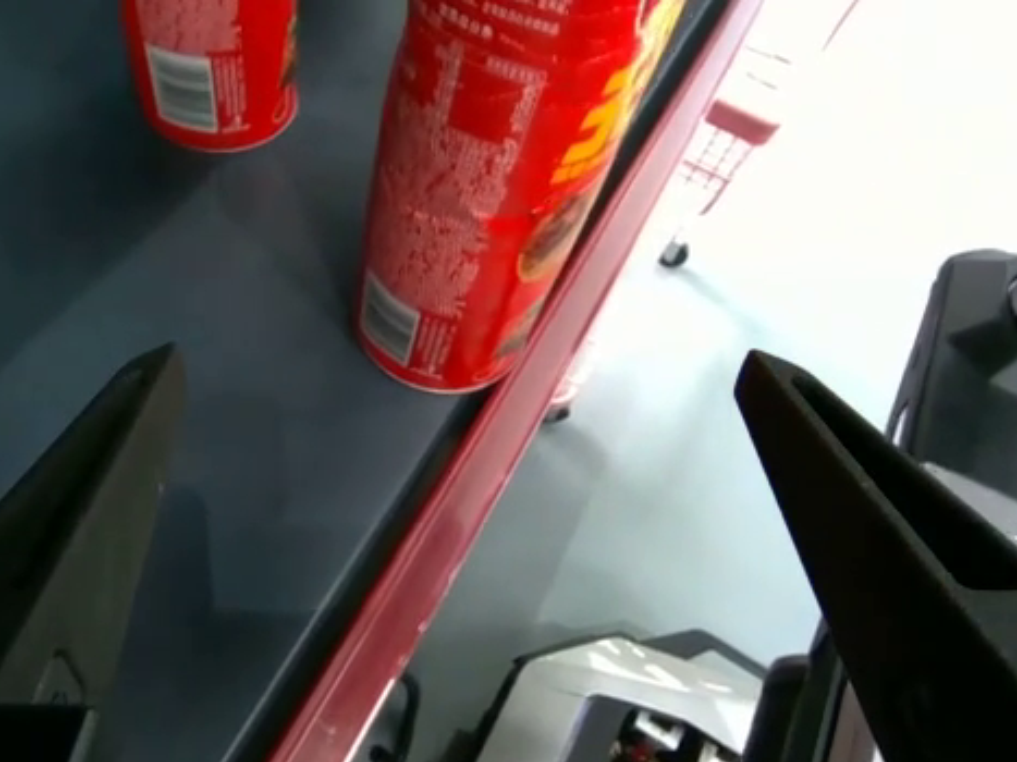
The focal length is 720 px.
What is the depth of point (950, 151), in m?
1.85
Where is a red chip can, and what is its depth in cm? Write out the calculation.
Pixel: (212, 46)
Edge pixels: (136, 76), (292, 76)
Apparent span = 292 − 136 = 156 px
Actual span ≈ 5.7 cm
Depth = focal length × actual span ÷ apparent span = 720 × 5.7 ÷ 156 = 26.3 cm
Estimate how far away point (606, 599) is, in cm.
115.9
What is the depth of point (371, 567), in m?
0.23
